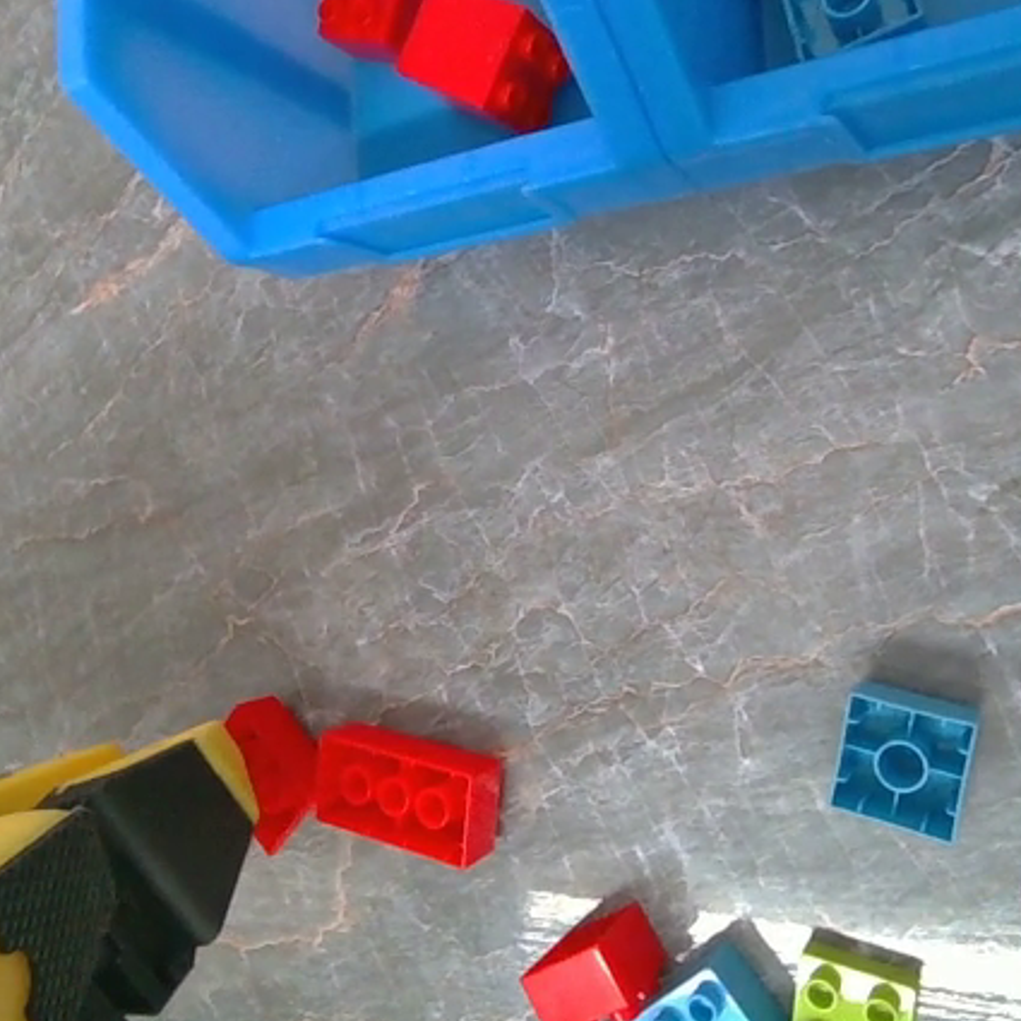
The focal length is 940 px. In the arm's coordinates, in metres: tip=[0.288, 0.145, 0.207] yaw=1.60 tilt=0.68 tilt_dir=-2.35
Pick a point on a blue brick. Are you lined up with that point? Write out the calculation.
Blue brick: at (906, 743)
Going straight down, the gripper lands at: (899, 636)
Gap right in the picture: about 0.005 m
Gap up in the picture: about -0.024 m
Picture right, in the arm's axes = (cos(yaw), sin(yaw)) = (cos(1.60), sin(1.60)) = (-0.029, 1.000)
Picture up, in the arm's axes = (-sin(yaw), cos(yaw)) = (-1.000, -0.029)
Move = gap right * picture right + gap up * picture up = 0.005 * (-0.029, 1.000) + (-0.024) * (-1.000, -0.029) = (0.024, 0.006) m
Target = tip + move = (0.288, 0.145) + (0.024, 0.006) = (0.312, 0.151) m
Distance to move = sqrt(0.024^2 + 0.006^2) = 0.025 m
Lined up (within 0.02 m)? 0.025 >= 0.02, so no
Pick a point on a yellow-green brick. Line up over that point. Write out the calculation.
Yellow-green brick: at (854, 1002)
Going straight down, the gripper lands at: (899, 636)
Gap right in the picture: about -0.011 m
Gap up in the picture: about -0.101 m
Picture right, in the arm's axes = (cos(yaw), sin(yaw)) = (cos(1.60), sin(1.60)) = (-0.029, 1.000)
Picture up, in the arm's axes = (-sin(yaw), cos(yaw)) = (-1.000, -0.029)
Move = gap right * picture right + gap up * picture up = -0.011 * (-0.029, 1.000) + (-0.101) * (-1.000, -0.029) = (0.101, -0.008) m
Target = tip + move = (0.288, 0.145) + (0.101, -0.008) = (0.389, 0.137) m
Distance to move = sqrt(0.101^2 + (-0.008)^2) = 0.101 m
Lined up before moving (within 0.02 m)? 0.101 >= 0.02, so no
